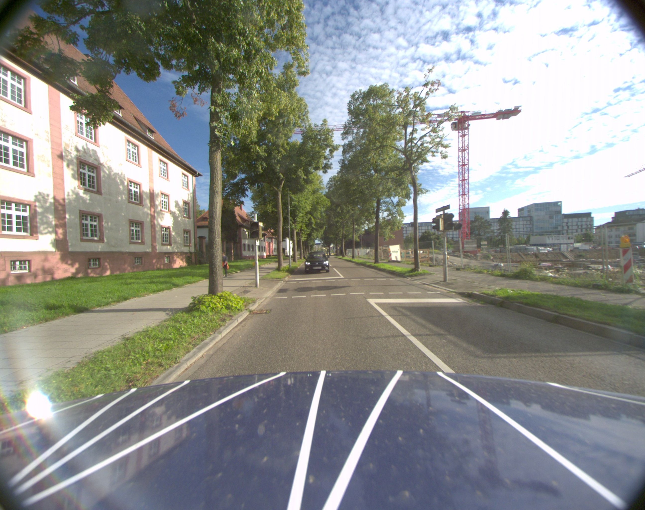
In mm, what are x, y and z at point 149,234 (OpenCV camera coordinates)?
(-15609, -2039, 20327)

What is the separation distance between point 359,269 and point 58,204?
20098mm

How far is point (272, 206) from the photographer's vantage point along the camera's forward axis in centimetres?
2073

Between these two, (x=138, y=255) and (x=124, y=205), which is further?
(x=138, y=255)

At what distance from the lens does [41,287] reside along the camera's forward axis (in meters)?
10.0

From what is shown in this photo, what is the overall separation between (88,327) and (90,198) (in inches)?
601

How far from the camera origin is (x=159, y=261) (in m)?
21.5

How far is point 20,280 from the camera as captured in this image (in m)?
11.4

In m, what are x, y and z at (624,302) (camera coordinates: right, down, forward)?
(7.99, 1.18, 6.02)

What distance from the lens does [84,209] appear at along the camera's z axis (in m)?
14.6

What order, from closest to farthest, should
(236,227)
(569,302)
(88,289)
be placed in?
(569,302) < (88,289) < (236,227)

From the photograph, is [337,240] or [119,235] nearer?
[119,235]

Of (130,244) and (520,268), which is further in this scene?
(130,244)

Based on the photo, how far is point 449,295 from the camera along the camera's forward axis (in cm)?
846

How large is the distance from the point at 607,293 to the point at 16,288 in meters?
22.2

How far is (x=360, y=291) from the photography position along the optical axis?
932 cm

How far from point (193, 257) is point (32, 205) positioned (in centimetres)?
1582

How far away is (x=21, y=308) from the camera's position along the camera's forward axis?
5880mm

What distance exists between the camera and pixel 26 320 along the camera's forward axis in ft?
17.2

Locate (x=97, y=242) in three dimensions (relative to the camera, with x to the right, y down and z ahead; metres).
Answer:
(-15.42, -1.00, 15.46)

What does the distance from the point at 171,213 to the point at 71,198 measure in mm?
9672

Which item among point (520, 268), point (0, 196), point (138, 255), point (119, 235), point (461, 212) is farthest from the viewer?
point (461, 212)

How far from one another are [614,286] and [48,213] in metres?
25.1
